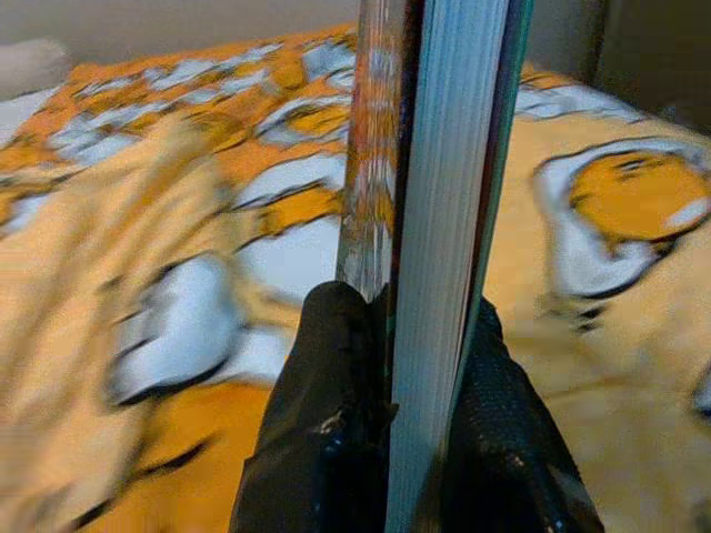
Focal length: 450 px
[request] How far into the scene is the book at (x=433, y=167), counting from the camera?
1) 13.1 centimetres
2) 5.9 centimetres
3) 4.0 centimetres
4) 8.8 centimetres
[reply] 2)
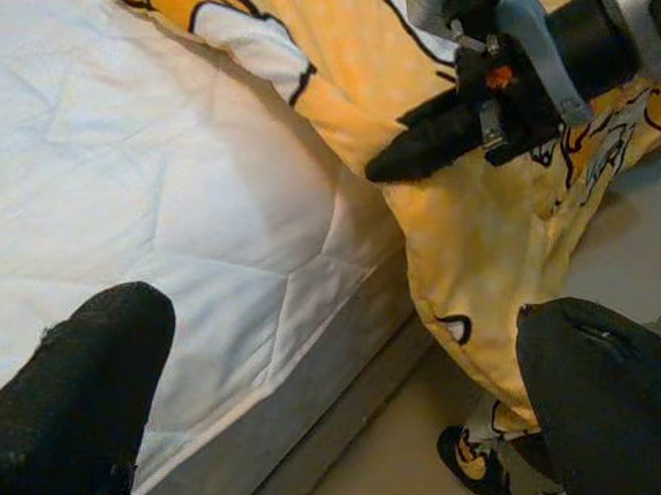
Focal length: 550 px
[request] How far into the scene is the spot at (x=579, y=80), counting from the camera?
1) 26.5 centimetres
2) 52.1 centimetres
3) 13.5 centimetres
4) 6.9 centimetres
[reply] 1)
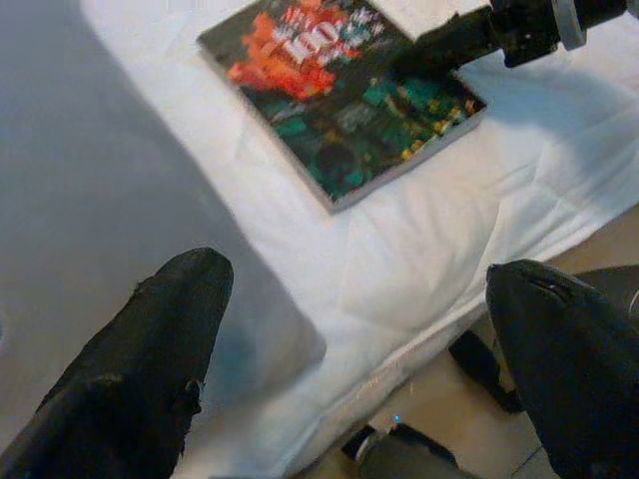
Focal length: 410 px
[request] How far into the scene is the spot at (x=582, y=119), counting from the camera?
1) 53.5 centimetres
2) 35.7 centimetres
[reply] 2)
